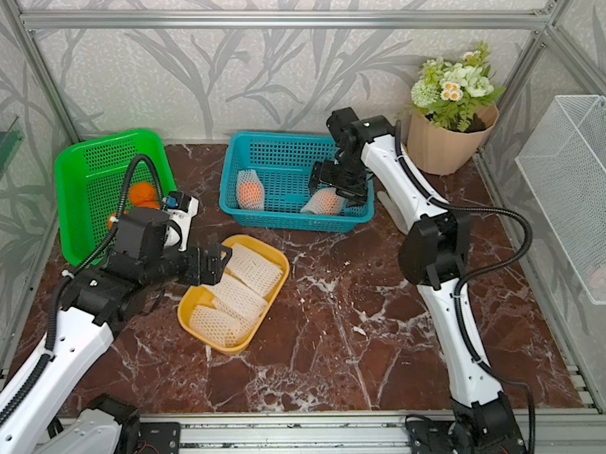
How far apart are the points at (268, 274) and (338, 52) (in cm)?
56.9
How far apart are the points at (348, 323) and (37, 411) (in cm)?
62.0
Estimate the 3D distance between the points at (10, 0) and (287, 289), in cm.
86.1
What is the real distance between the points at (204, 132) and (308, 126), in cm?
30.5
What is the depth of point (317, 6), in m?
0.965
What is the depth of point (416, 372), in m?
0.837
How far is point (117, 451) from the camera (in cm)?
64.3
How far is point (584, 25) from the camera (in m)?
0.894
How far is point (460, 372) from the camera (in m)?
0.666
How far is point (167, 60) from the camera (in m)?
1.064
